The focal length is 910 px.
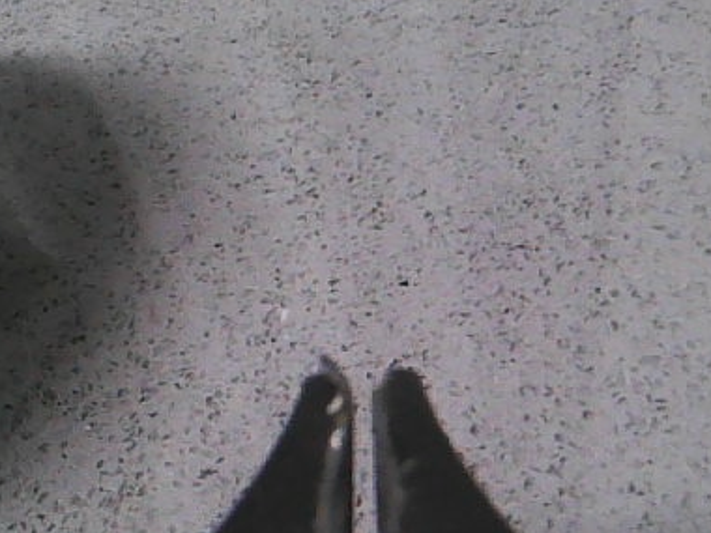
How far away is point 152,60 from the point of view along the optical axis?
0.346 metres

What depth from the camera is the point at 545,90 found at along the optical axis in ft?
1.006

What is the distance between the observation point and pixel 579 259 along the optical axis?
0.261 metres

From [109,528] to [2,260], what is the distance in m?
0.103

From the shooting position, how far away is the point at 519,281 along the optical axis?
259 mm

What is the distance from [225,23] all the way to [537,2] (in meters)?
0.121

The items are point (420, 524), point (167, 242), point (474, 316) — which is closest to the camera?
point (420, 524)

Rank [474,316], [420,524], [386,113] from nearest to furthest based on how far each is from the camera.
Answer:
[420,524] → [474,316] → [386,113]

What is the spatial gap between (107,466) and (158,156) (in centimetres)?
11.4

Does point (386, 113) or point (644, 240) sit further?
point (386, 113)

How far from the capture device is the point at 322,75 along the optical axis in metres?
0.327

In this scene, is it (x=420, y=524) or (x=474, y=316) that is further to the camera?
(x=474, y=316)

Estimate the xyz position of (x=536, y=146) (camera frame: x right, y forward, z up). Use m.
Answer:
(0.058, 0.291, 0.038)

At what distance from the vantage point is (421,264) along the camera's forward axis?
26.8 cm

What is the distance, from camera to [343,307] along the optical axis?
0.262 metres

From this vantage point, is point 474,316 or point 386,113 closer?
point 474,316

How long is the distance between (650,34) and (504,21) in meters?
0.051

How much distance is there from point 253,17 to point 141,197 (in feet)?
0.322

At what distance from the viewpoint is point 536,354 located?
244mm

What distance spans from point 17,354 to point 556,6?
0.221 m

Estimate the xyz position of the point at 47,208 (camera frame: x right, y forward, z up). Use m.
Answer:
(-0.102, 0.303, 0.019)

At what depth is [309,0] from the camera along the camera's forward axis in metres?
0.357

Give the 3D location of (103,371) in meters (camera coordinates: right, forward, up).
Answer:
(-0.070, 0.259, -0.029)
